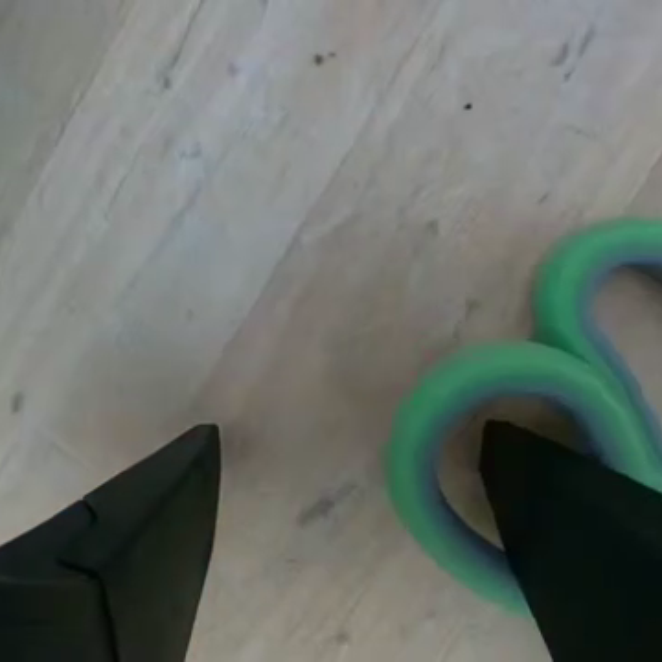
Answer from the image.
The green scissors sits 1.5 inches from the gripper's fingertips.
